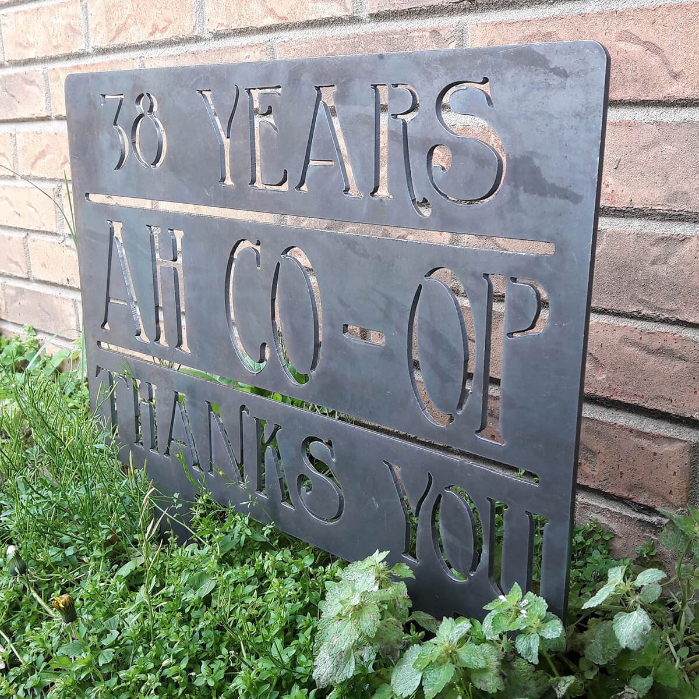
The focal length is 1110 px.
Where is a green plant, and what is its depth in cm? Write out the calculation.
Position in the image: (360, 622)
Endpoints: (334, 695), (387, 552)
Apparent size = √((387 − 334)² + (695 − 552)²) = 153 px
Actual size ≈ 9.8 cm
Distance = focal length × actual size ÷ apparent size = 1110 × 9.8 ÷ 153 = 71.1 cm
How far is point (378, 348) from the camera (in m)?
0.779
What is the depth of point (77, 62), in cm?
120.2
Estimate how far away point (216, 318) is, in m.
0.888
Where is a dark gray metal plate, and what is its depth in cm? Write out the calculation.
Position in the image: (347, 281)
Endpoints: (129, 71), (569, 532)
Apparent size = √((569 − 129)² + (532 − 71)²) = 637 px
Actual size ≈ 45.7 cm
Distance = focal length × actual size ÷ apparent size = 1110 × 45.7 ÷ 637 = 79.6 cm
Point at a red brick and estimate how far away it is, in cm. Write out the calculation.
Position in the image: (369, 43)
Endpoints: (275, 50), (453, 36)
Apparent size = √((453 − 275)² + (50 − 36)²) = 179 px
Actual size ≈ 14.7 cm
Distance = focal length × actual size ÷ apparent size = 1110 × 14.7 ÷ 179 = 91.2 cm
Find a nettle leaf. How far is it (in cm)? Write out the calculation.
Position in the image: (607, 587)
Endpoints: (586, 609), (625, 566)
Apparent size = √((625 − 586)² + (609 − 566)²) = 58 px
Actual size ≈ 3.6 cm
Distance = focal length × actual size ÷ apparent size = 1110 × 3.6 ÷ 58 = 68.9 cm
